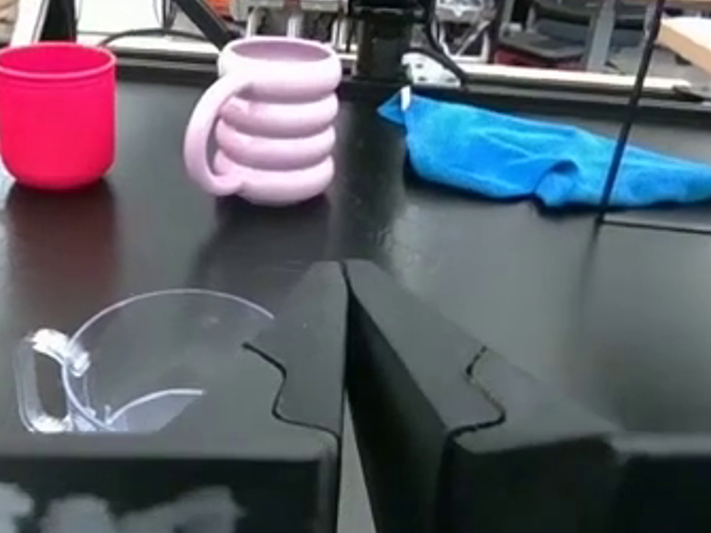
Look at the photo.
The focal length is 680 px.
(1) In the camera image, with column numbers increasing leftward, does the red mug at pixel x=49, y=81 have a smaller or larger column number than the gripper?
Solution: larger
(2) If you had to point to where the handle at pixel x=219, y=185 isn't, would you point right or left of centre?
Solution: right
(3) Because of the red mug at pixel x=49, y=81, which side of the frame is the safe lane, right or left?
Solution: right
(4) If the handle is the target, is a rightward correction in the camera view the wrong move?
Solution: yes
